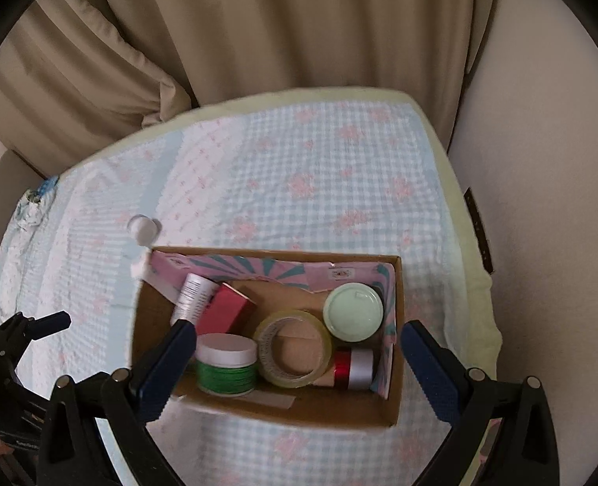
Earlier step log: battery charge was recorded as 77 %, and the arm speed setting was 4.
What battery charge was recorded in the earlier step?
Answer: 77 %
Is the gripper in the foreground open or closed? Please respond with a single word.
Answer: Open
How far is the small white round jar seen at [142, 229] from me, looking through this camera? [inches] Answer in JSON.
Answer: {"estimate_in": 14.8}
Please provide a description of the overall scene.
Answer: An open cardboard box holding a roll of tape and several small containers rests on a bed with a pale checked and floral cover. Beige curtains hang behind the bed, and a plain pale wall stands to the right. Black robotic parts are visible along the lower edges of the view.
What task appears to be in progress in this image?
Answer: The robot appears to be handling a cardboard box of small household items on a bed.
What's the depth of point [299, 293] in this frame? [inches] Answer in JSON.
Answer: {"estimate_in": 12.1}
